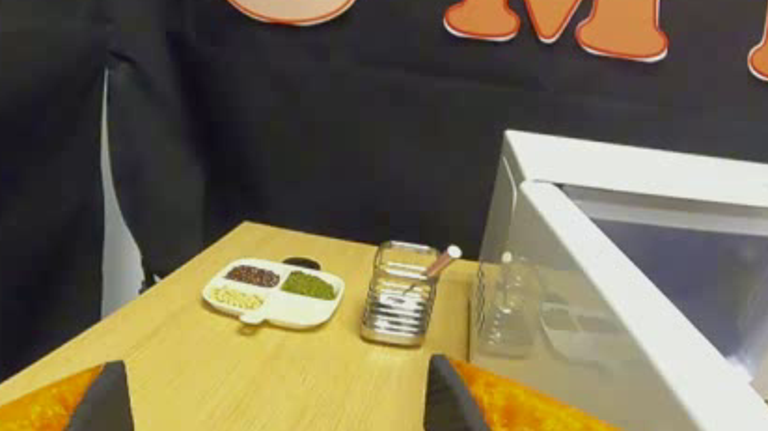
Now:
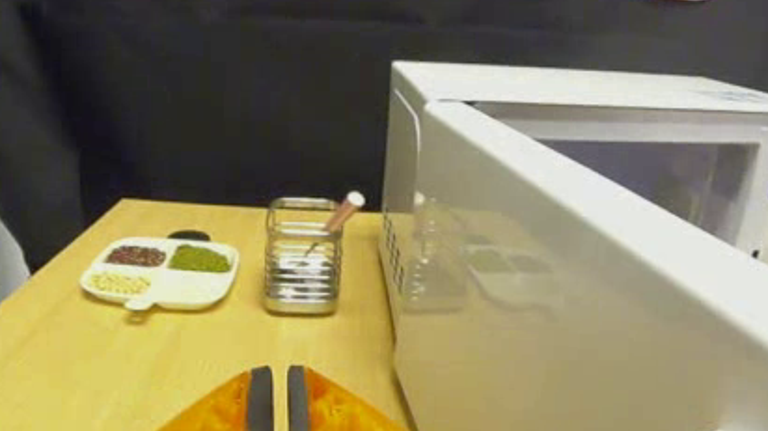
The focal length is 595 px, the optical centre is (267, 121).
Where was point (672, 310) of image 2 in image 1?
[642, 382]
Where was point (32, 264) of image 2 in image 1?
[151, 270]
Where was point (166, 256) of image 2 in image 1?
[280, 279]
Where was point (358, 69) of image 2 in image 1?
[475, 128]
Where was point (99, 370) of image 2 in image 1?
[208, 373]
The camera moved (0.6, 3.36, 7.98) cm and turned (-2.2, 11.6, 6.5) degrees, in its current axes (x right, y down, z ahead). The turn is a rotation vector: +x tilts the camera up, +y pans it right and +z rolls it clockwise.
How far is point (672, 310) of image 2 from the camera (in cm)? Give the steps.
Same point in image 1: (642, 382)
Lens distortion: too large to triangulate
Estimated depth ≈ 13.3 cm
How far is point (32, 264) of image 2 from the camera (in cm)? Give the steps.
Same point in image 1: (151, 270)
Lens distortion: too large to triangulate
Estimated depth ≈ 109.6 cm
